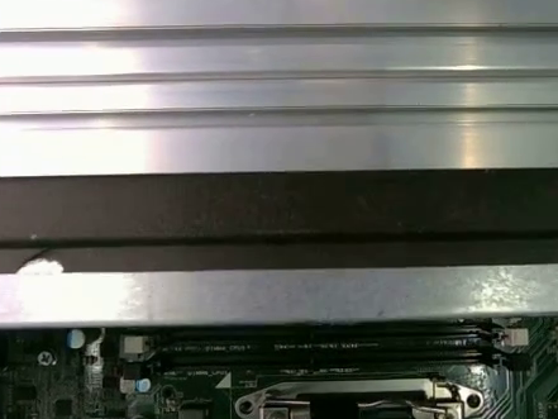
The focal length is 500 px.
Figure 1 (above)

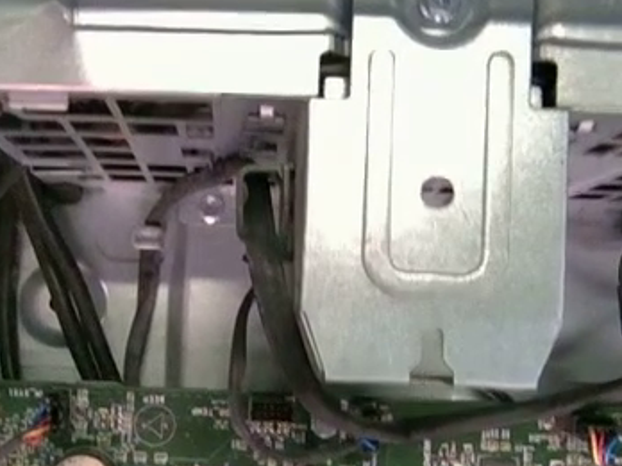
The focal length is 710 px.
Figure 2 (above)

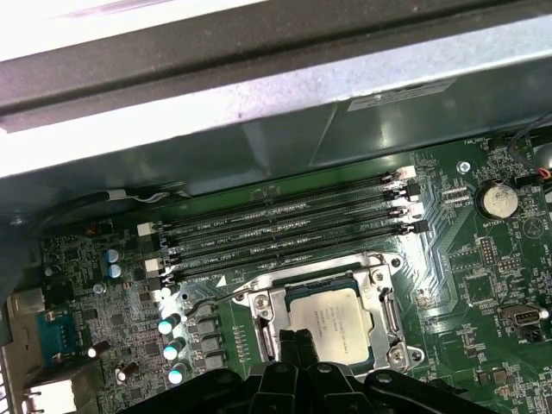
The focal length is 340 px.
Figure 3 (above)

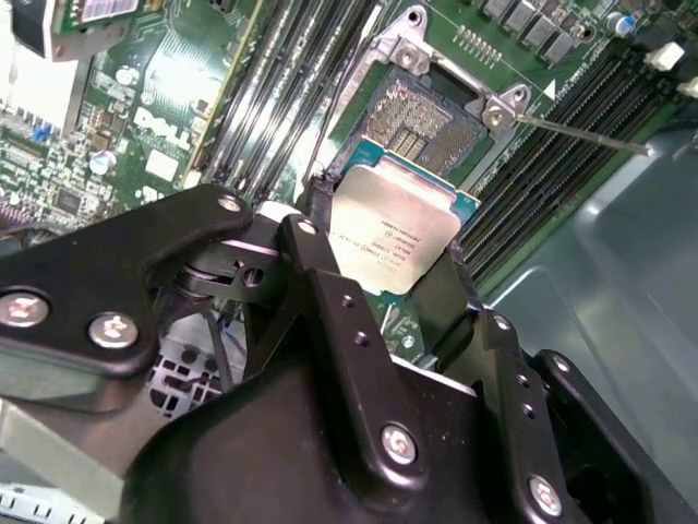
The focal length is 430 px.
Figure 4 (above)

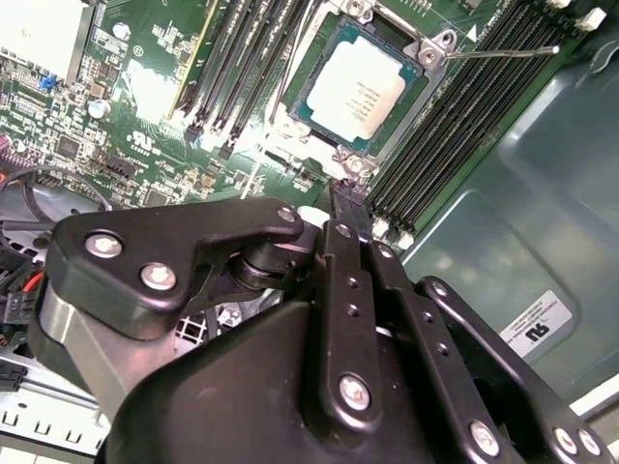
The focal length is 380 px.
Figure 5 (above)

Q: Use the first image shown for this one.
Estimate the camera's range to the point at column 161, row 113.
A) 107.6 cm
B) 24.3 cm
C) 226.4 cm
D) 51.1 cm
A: B
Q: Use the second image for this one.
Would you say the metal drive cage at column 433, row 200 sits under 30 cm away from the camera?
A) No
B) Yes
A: B
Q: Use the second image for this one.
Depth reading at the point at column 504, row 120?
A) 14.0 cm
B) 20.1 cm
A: A
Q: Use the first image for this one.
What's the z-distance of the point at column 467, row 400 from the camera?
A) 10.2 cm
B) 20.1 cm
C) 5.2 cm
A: B
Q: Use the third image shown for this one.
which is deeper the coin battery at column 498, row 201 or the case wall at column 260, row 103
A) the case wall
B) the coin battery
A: B
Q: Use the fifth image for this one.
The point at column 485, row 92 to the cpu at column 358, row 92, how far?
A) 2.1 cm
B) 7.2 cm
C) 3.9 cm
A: B
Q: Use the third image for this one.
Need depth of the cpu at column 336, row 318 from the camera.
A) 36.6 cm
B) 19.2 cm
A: B
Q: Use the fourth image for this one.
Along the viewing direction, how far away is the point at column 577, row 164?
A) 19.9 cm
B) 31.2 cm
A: A
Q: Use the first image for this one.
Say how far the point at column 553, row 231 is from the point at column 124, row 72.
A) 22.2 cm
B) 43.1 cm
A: A
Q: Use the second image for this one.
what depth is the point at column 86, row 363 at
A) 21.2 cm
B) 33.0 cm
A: A
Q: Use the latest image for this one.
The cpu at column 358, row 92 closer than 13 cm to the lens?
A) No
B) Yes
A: A
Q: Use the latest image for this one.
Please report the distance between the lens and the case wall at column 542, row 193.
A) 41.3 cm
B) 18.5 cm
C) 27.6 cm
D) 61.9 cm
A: B
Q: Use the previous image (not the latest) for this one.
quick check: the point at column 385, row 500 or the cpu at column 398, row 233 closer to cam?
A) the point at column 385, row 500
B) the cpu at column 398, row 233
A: A
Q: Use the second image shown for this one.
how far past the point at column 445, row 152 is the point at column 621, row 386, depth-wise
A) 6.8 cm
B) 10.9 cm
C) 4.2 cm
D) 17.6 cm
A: A
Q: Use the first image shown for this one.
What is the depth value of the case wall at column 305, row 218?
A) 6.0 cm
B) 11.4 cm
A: A
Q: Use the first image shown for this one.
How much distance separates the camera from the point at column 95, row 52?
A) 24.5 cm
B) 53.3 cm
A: A
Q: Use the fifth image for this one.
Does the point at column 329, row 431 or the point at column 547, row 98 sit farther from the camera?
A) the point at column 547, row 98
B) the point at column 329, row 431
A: A
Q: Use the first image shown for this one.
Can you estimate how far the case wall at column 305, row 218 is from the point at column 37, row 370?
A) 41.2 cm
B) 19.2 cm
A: B
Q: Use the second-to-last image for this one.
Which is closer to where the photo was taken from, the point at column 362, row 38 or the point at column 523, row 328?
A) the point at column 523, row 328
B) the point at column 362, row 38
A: B
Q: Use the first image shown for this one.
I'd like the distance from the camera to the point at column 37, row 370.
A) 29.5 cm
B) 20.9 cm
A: B
